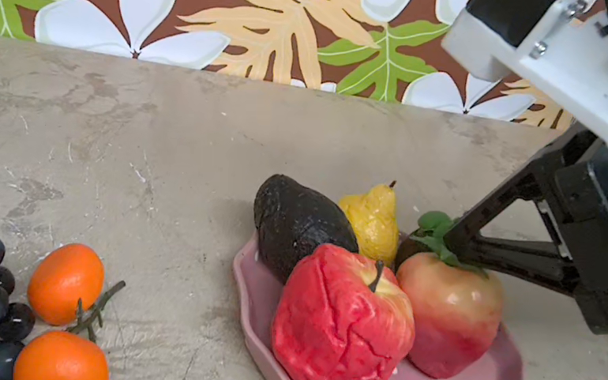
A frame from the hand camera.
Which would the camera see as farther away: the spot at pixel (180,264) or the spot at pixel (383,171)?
spot at pixel (383,171)

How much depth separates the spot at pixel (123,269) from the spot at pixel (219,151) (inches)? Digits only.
6.0

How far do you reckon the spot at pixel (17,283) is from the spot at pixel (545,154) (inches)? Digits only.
11.4

